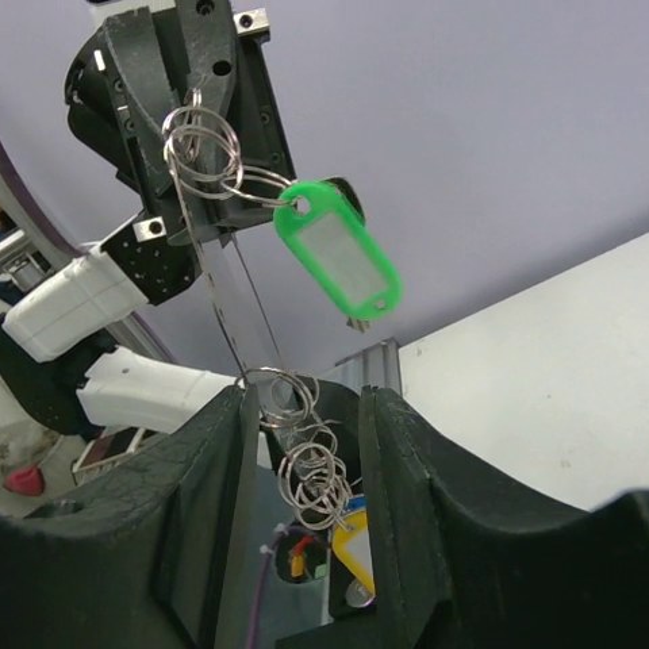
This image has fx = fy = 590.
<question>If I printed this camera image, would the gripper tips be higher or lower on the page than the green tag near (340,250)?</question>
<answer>lower</answer>
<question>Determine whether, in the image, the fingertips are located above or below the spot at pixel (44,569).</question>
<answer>above</answer>
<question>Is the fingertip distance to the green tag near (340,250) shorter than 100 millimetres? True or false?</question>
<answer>true</answer>
